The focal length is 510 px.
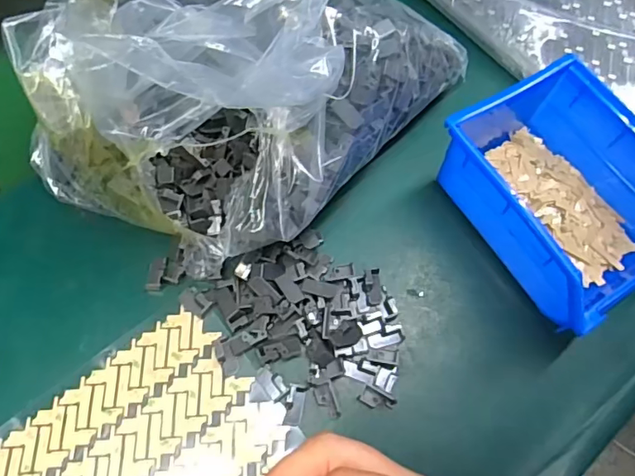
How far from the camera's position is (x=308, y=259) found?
0.33 meters

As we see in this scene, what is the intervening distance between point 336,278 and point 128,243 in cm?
13.8

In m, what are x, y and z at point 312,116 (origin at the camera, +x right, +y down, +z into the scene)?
(-0.002, -0.069, 0.278)

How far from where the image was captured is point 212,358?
1.018ft

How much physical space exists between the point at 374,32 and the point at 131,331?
9.25 inches

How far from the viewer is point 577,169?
1.166 feet

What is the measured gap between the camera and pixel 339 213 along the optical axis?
0.35 m

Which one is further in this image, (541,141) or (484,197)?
(541,141)

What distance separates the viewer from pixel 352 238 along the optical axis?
1.126 ft

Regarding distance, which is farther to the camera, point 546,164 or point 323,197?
point 546,164

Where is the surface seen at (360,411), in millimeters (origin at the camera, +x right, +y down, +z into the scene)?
(25, 99, 303)

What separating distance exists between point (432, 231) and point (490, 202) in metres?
0.05

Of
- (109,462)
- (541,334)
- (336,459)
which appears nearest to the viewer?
(336,459)

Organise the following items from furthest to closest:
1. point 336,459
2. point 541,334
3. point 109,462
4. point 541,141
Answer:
point 541,141
point 541,334
point 109,462
point 336,459

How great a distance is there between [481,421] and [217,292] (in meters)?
0.18

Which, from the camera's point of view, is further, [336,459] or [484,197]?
[484,197]

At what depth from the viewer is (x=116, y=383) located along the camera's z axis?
30.4 cm

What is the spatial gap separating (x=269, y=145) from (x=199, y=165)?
54 millimetres

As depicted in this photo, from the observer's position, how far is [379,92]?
1.002 ft

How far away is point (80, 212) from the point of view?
34.5 cm

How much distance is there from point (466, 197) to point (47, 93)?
258 millimetres

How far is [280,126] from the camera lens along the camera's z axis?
27.9 cm

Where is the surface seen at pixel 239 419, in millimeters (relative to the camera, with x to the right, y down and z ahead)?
(-44, 101, 299)
